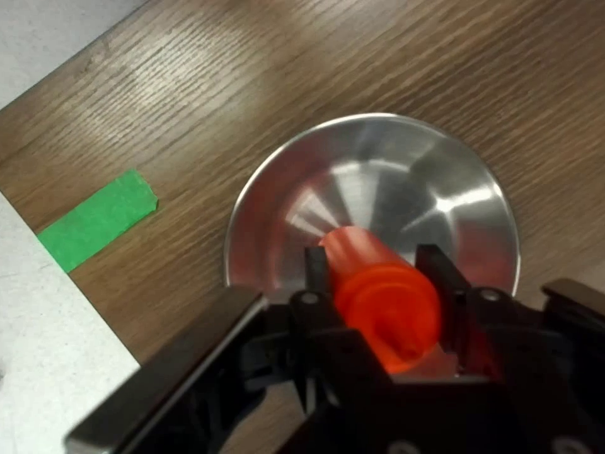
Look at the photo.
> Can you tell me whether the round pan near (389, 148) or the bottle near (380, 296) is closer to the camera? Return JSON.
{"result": "bottle"}
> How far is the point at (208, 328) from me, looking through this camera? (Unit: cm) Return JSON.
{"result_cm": 10.8}
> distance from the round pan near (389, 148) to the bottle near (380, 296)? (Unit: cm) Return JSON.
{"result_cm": 11.7}
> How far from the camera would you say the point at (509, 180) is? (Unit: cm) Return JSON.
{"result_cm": 24.7}
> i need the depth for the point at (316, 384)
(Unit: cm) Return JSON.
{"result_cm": 10.1}
